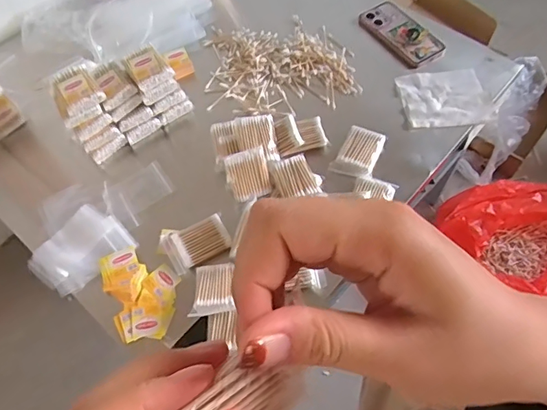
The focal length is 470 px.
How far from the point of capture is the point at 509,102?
1.188 metres

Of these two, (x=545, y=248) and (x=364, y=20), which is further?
(x=545, y=248)

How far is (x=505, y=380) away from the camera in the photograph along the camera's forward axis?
0.560 feet

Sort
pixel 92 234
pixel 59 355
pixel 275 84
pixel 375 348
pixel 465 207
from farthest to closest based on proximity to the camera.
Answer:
pixel 59 355
pixel 465 207
pixel 275 84
pixel 92 234
pixel 375 348

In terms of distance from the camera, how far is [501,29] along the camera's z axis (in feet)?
5.001

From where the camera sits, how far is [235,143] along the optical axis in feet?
2.325

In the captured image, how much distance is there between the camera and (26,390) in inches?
44.57

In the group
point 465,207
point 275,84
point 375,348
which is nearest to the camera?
point 375,348

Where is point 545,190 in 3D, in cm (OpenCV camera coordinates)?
(61.9, -3.3, 107.4)

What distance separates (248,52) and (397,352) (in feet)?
2.485

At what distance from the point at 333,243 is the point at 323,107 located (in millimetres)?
653

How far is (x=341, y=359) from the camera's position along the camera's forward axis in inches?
6.32

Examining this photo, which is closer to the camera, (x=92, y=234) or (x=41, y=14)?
(x=92, y=234)

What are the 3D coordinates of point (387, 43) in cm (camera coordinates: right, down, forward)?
(20.5, -29.0, 84.8)

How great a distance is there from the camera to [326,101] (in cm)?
79.6

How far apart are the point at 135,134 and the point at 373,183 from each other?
376mm

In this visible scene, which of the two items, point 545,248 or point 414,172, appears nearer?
point 414,172

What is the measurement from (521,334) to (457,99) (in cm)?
69.5

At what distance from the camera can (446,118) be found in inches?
30.19

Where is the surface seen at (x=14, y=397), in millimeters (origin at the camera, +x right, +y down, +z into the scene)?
(-615, 458, 1121)

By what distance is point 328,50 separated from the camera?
829mm

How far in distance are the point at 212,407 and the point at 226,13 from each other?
100.9 centimetres

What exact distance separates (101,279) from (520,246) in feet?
2.942
